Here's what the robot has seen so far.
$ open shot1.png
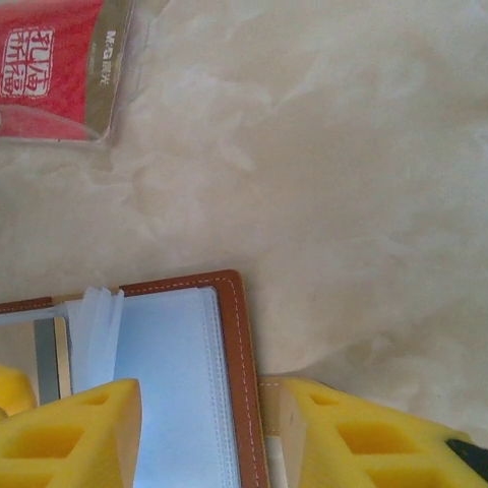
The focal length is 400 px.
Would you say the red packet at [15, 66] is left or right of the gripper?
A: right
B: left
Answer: B
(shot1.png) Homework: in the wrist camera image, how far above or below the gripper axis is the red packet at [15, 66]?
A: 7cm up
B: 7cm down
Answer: A
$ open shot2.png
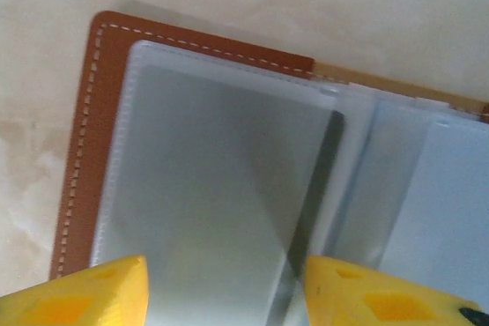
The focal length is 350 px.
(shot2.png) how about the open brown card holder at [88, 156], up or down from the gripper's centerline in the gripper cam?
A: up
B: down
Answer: A
